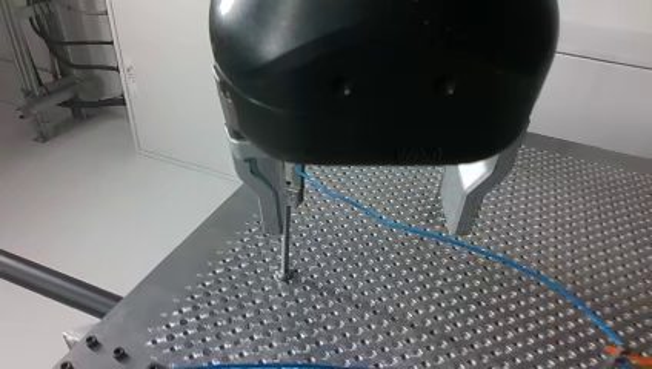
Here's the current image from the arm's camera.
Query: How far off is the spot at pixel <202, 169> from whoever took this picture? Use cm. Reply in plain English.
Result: Maybe 188.1 centimetres.
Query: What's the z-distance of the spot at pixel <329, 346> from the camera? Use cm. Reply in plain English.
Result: Close to 44.9 centimetres.
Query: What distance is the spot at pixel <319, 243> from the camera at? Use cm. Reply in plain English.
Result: About 56.8 centimetres from the camera.
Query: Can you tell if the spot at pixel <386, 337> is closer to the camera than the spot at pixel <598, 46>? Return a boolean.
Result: true
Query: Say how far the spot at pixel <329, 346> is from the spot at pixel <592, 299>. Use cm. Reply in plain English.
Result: Close to 30.7 centimetres.
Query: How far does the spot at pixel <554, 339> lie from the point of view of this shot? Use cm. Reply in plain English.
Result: That's 47.7 centimetres.
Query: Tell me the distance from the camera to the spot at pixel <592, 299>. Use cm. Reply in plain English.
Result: It's about 52.8 centimetres away.
